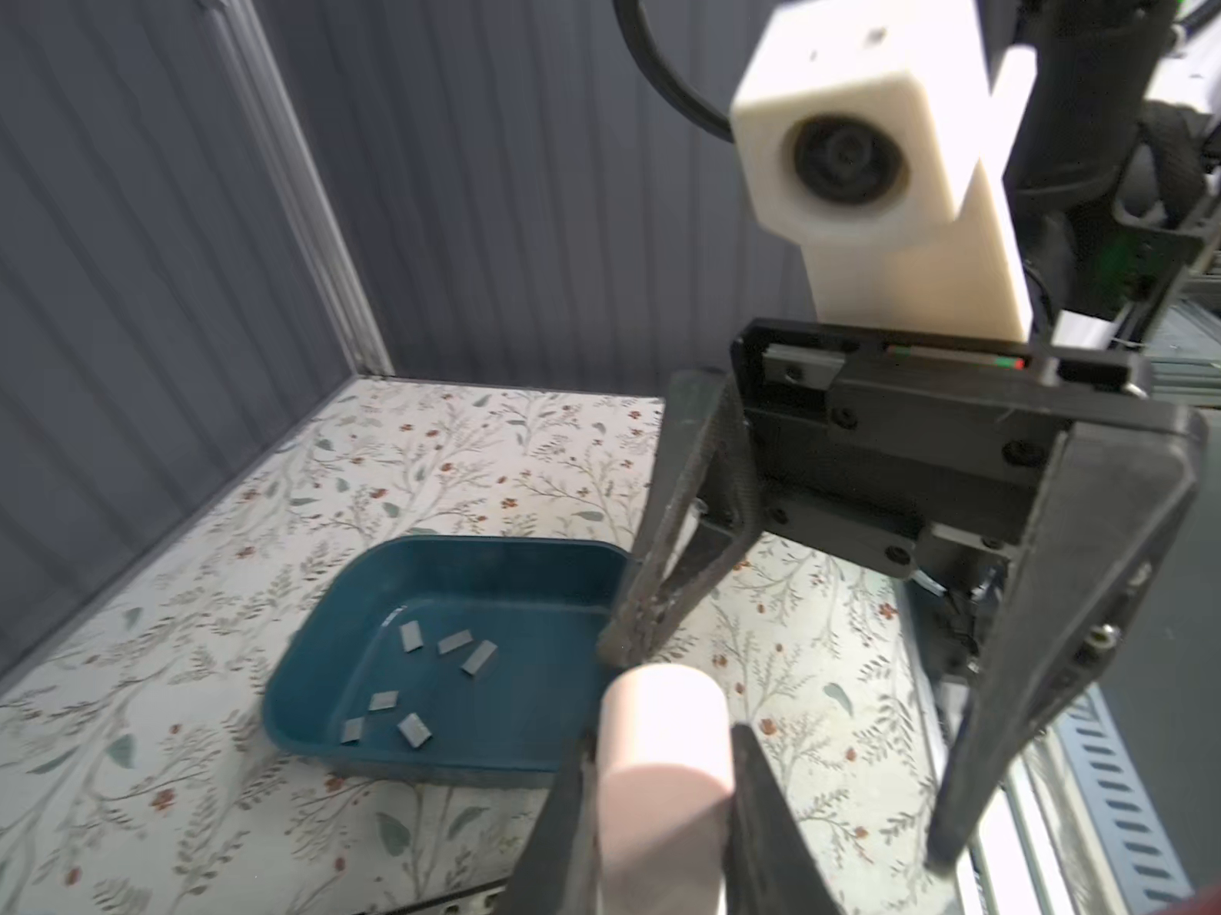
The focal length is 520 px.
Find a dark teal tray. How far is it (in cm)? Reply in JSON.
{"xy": [528, 590], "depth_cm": 44.9}
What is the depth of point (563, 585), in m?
0.443
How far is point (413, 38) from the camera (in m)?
0.561
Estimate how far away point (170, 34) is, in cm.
52.5
